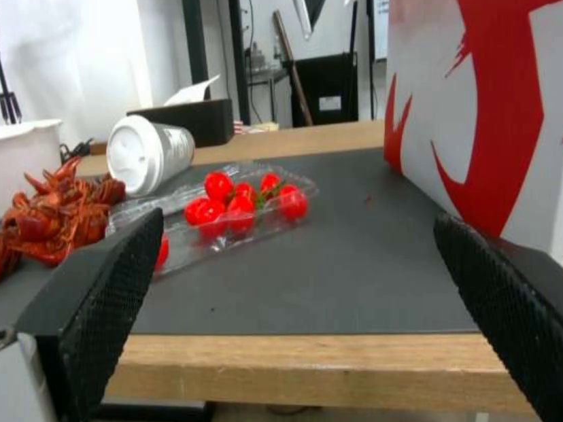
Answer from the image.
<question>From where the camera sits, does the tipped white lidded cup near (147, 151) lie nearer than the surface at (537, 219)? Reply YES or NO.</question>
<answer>NO</answer>
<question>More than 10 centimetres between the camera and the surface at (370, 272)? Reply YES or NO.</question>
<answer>YES</answer>
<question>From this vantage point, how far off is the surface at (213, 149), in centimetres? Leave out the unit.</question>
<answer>74.6</answer>
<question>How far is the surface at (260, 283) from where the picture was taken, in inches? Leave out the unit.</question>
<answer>10.6</answer>
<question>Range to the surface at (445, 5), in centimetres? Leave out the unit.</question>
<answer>26.5</answer>
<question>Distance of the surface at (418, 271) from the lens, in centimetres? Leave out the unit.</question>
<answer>25.7</answer>
